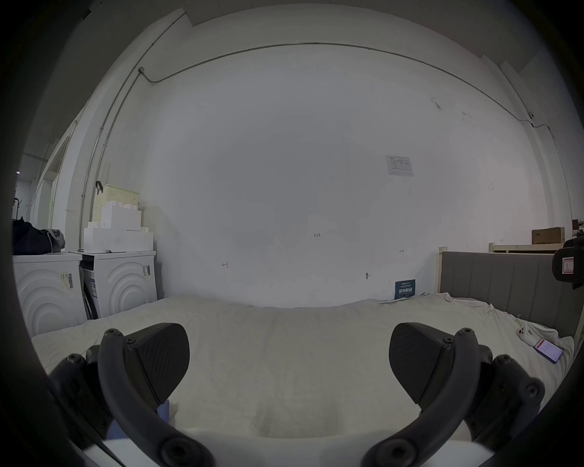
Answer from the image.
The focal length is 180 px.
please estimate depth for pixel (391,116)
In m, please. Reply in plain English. The z-distance from the camera to pixel (391,116) is 1.18 meters.
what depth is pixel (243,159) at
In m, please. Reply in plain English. Measured from the camera, pixel (243,159) is 1.24 meters away.
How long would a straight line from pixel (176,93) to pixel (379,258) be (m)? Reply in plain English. Taking depth into account, pixel (176,93) and pixel (379,258) are 2.60 meters apart.
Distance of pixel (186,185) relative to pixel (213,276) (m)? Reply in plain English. The segment joining pixel (213,276) and pixel (186,185) has a length of 0.77 meters.
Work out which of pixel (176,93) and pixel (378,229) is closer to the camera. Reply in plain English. In the depth comparison of pixel (176,93) and pixel (378,229), the closer one is pixel (378,229).
